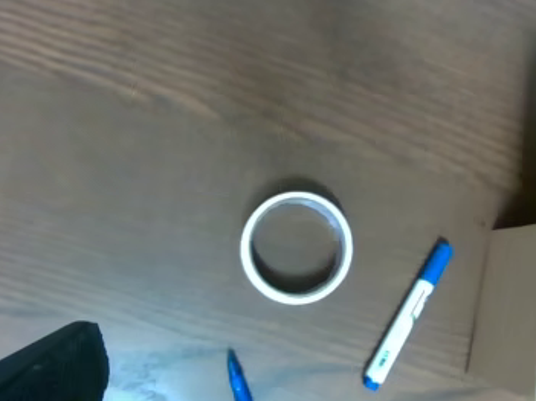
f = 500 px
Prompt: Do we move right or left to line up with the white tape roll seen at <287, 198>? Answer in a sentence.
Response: Relative to the gripper, the white tape roll seen at <287, 198> is on the left.

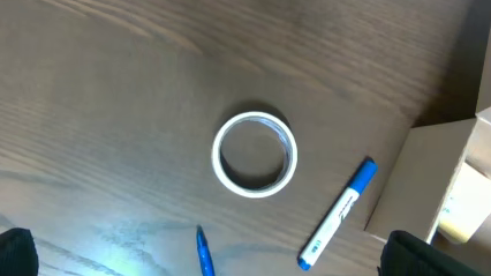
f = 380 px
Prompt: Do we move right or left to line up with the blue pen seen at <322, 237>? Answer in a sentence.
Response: Relative to the gripper, the blue pen seen at <322, 237> is on the right.

